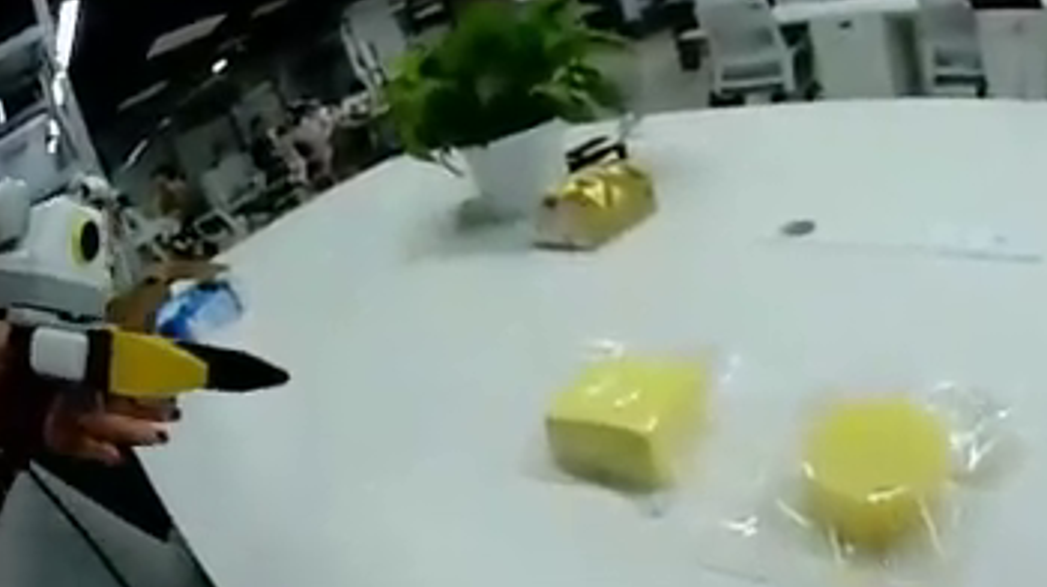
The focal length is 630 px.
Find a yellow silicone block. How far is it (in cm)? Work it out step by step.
Position in the image: (623, 426)
Opposite edges: (548, 419), (700, 427)
Apparent size = sqrt((700 - 548)^2 + (427 - 419)^2) = 152 px
True size ≈ 9.6 cm
Distance = focal length * true size / apparent size = 630 * 9.6 / 152 = 39.8 cm
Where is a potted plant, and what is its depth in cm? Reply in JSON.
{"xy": [492, 94], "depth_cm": 73.3}
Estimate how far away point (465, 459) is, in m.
0.46
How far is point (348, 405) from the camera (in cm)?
59.0
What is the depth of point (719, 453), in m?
0.38
